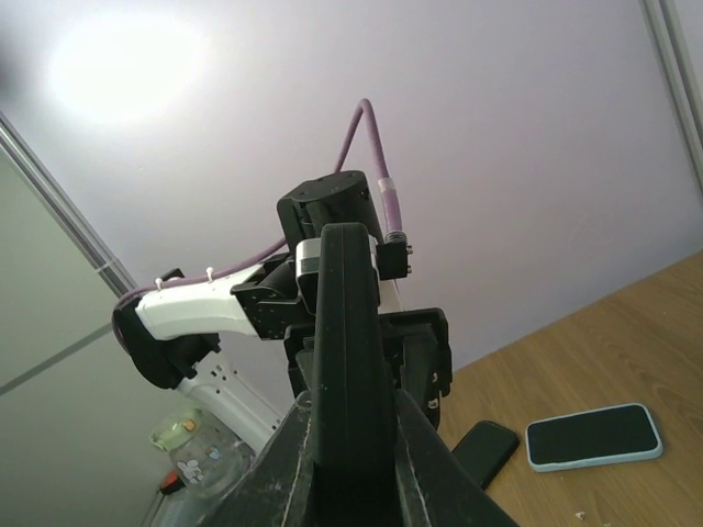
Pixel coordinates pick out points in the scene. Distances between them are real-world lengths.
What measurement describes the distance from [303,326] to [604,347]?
586 millimetres

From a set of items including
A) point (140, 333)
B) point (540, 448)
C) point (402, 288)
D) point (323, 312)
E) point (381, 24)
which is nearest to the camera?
point (323, 312)

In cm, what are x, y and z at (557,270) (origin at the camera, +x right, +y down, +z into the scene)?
(38.5, 1.0, 80.8)

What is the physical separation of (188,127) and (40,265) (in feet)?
1.40

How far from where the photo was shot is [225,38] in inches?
26.65

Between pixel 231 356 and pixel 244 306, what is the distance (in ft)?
1.72

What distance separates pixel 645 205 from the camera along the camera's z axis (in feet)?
2.53

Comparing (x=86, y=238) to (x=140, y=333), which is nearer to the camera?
(x=140, y=333)

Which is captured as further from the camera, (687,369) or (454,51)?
(454,51)

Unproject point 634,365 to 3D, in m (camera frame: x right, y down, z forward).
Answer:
(0.402, 0.143, 0.609)

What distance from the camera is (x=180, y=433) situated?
2.746 feet

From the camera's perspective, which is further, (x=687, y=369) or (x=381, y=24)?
(x=381, y=24)

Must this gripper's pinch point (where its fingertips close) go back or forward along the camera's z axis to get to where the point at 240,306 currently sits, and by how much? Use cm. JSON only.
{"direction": "forward", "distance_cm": 29.6}

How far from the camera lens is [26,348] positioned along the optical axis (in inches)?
35.44

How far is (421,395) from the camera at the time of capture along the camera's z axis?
22.5cm

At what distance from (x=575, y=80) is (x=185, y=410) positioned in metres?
0.96

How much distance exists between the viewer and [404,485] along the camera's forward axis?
5.8 cm

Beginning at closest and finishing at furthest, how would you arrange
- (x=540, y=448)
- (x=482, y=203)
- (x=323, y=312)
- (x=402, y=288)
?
(x=323, y=312) → (x=540, y=448) → (x=482, y=203) → (x=402, y=288)

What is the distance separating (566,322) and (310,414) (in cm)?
79.3

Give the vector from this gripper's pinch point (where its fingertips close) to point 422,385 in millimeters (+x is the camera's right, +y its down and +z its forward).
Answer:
(36, 31, 133)

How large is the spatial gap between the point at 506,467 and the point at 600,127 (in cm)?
57.2

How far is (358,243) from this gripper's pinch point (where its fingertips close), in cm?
4.1

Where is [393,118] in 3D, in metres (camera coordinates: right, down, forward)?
(0.068, -0.247, 0.720)

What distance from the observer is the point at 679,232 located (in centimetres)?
78.7

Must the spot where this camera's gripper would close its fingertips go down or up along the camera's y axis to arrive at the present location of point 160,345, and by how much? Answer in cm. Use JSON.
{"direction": "down", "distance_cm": 6.0}

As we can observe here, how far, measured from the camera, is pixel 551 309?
831mm

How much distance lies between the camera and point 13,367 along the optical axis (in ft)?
3.00
